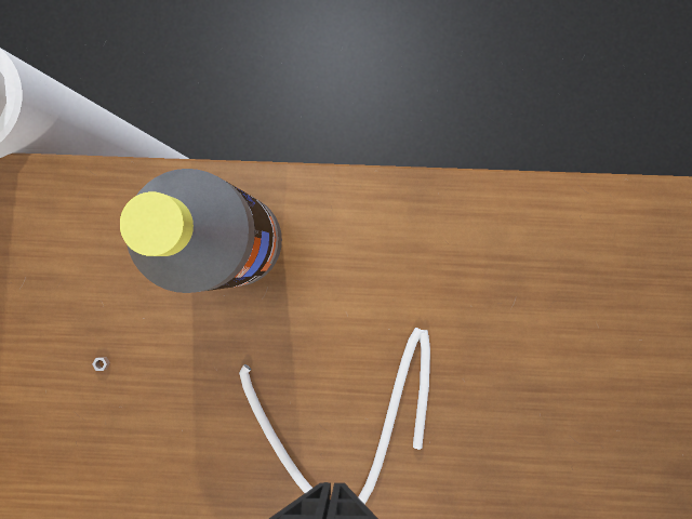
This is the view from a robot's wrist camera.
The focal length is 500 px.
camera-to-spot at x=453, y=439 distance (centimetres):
36.6
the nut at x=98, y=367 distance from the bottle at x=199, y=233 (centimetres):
19.3
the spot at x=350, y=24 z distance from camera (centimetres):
100.6
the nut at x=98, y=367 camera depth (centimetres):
38.0
